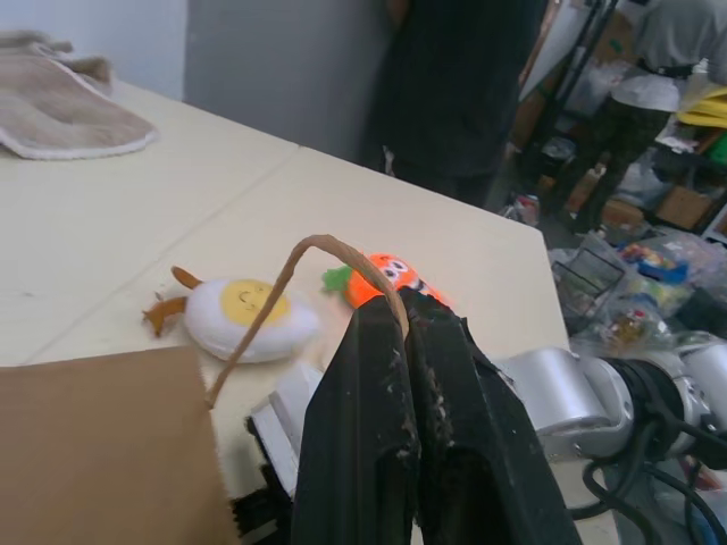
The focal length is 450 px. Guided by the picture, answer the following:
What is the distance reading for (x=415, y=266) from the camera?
480 mm

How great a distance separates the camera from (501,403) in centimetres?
6.5

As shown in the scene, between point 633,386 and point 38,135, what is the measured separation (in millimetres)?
578

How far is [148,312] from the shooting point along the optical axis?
1.057 feet

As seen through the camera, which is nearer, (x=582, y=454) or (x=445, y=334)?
(x=445, y=334)

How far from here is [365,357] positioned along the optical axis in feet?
0.224

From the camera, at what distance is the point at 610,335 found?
140.8cm

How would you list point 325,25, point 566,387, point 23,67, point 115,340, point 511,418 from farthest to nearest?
point 325,25, point 23,67, point 115,340, point 566,387, point 511,418

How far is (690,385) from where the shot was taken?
26.8cm

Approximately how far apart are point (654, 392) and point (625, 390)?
0.021 metres

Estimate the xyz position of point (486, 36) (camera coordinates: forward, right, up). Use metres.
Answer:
(0.841, 0.233, 0.450)

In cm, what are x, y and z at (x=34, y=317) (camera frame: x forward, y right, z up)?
(30.5, -22.6, -3.0)

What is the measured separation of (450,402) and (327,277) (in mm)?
366

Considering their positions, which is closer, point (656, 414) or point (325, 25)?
point (656, 414)

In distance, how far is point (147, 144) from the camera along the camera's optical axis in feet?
1.778

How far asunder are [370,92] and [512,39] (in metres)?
0.289

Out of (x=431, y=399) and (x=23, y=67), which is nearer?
(x=431, y=399)

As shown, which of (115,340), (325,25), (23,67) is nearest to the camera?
(115,340)

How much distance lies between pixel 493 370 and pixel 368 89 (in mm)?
930

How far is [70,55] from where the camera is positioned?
58.5 cm

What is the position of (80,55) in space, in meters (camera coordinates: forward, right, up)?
(0.593, -0.379, 0.294)

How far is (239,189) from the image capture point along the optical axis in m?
0.522

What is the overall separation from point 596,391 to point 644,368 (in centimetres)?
3.7
